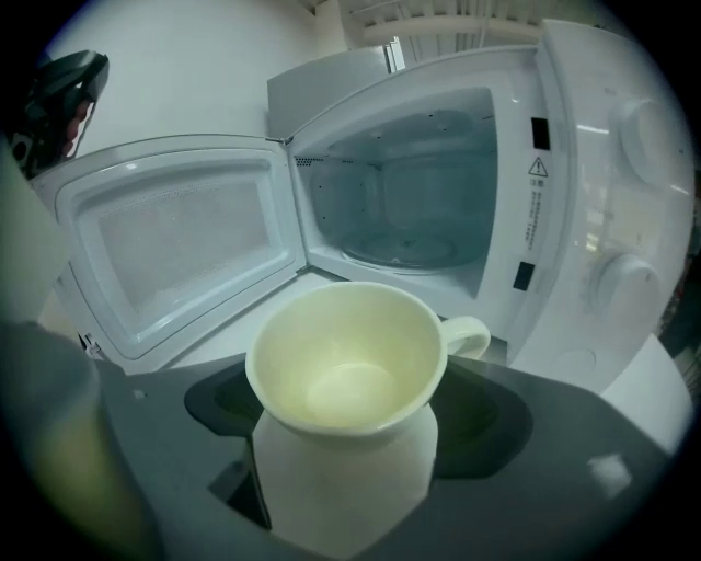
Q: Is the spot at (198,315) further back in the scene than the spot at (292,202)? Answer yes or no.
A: no
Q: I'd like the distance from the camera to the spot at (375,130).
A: 181 millimeters
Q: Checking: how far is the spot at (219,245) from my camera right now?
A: 195 millimeters
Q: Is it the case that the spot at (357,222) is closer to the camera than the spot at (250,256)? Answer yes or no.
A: no
